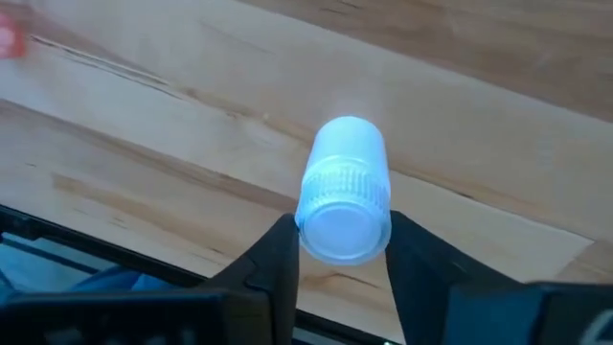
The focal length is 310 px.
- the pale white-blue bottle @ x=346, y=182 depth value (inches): 4
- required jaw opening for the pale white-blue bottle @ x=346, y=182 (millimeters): 30
